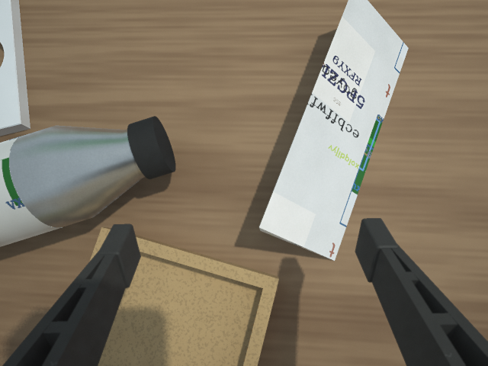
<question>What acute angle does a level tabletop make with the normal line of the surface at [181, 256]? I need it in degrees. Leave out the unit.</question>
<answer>90</answer>
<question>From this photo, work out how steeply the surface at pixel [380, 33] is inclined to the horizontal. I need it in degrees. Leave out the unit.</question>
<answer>38</answer>
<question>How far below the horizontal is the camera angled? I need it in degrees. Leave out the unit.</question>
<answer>78</answer>
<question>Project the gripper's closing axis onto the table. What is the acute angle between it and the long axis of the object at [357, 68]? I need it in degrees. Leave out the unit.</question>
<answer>67</answer>
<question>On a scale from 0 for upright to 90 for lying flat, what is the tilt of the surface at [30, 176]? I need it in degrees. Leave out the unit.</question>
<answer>78</answer>
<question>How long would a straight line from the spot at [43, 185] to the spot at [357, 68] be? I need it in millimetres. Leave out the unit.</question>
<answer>165</answer>
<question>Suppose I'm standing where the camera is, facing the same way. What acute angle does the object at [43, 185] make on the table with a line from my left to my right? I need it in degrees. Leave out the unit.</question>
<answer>17</answer>
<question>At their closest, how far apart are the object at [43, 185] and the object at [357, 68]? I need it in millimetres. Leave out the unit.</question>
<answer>52</answer>
